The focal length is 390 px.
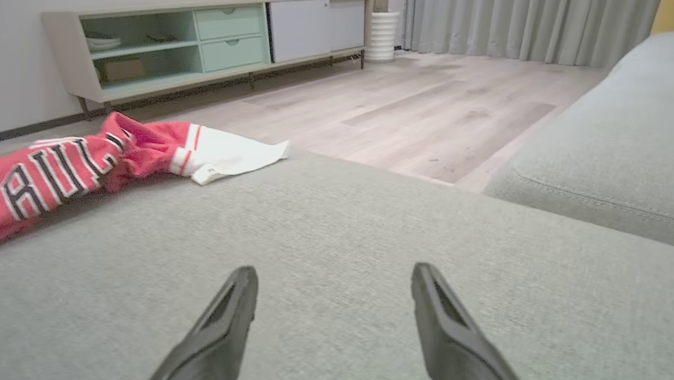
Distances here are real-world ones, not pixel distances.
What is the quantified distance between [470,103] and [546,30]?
161.4 cm

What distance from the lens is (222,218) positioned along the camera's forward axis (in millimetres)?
305

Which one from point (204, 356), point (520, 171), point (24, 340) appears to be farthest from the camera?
point (520, 171)

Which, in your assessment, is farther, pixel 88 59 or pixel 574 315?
pixel 88 59

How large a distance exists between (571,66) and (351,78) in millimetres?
1729

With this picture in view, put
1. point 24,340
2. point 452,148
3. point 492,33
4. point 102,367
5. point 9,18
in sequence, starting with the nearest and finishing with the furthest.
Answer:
1. point 102,367
2. point 24,340
3. point 452,148
4. point 9,18
5. point 492,33

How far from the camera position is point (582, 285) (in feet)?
0.727

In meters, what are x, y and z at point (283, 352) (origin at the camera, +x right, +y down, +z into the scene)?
(-0.026, 0.080, 0.181)

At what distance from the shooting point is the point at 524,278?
228mm

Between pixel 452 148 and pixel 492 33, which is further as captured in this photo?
pixel 492 33

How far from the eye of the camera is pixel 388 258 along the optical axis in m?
0.248

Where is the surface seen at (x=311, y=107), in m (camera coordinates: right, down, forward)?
(-0.139, -0.431, 2.137)

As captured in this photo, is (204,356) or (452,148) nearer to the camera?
(204,356)

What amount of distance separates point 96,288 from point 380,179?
0.265 m

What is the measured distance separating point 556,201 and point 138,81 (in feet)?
6.729

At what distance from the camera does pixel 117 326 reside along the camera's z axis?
20.4 centimetres

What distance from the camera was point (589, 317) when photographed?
0.641ft

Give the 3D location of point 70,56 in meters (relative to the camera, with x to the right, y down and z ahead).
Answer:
(-1.187, -0.596, 1.766)

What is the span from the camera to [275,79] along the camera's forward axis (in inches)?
110.52

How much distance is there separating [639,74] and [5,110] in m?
2.399

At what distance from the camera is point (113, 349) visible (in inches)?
7.45

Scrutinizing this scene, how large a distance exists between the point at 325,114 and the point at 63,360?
1.891 meters

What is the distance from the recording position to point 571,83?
2.539 m
